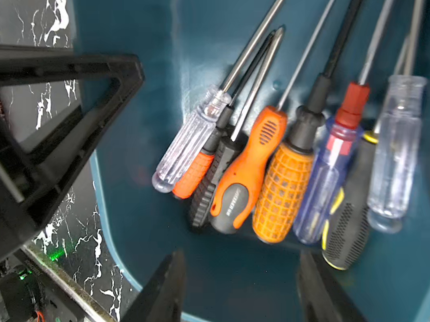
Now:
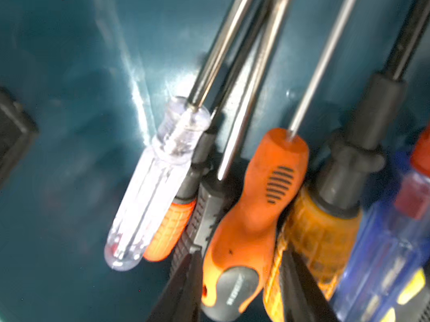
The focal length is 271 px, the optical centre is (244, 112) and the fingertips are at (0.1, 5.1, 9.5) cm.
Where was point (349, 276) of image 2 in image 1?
[304, 197]
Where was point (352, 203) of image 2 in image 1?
[308, 146]
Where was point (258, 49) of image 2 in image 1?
[261, 64]
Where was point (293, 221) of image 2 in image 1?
[274, 164]
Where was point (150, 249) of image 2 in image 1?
[180, 185]
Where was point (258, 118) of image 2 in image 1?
[257, 105]
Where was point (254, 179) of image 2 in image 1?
[252, 134]
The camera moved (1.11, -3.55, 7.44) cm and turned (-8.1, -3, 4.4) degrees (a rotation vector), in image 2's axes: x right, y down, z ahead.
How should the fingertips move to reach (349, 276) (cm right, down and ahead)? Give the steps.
Match in image 1: (304, 197)
Lens distortion: small
Without the rotation = (304, 197) rotated by (8.1, 3, -4.4) degrees = (322, 152)
Parallax in y = 152 - 276 = -124 px
Pixels from centre = 152 - 112 = 40 px
Depth = (focal length × move down - pixels from centre × move ahead) / parallax = (271 × (-3.55) - 40 × 7.44) / (-124) = (-962.05 - 297.6) / (-124) = -1259.65 / (-124) = 10.2 cm
Right of the camera ≈ 4.0 cm
Down from the camera ≈ 5.8 cm
Offset = (right, down, depth) - fingertips = (4.0, 5.8, 10.2) - (0.1, 5.1, 9.5) = (3.9, 0.7, 0.7) cm
Would the fingertips close on that exact spot? maybe
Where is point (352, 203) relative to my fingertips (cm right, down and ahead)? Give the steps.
Match in image 1: (308, 146)
Lens distortion: small
Without the rotation = (308, 146) rotated by (8.1, 3, -4.4) degrees = (324, 102)
Parallax in y = 102 - 203 = -101 px
Pixels from centre = 102 - 112 = -10 px
Depth = (focal length × move down - pixels from centre × move ahead) / parallax = (271 × (-3.55) - (-10) × 7.44) / (-101) = (-962.05 - (-74.4)) / (-101) = -887.65 / (-101) = 8.8 cm
Right of the camera ≈ 3.5 cm
Down from the camera ≈ 2.8 cm
Offset = (right, down, depth) - fingertips = (3.5, 2.8, 8.8) - (0.1, 5.1, 9.5) = (3.4, -2.3, -0.7) cm
Would the fingertips close on that exact spot? no
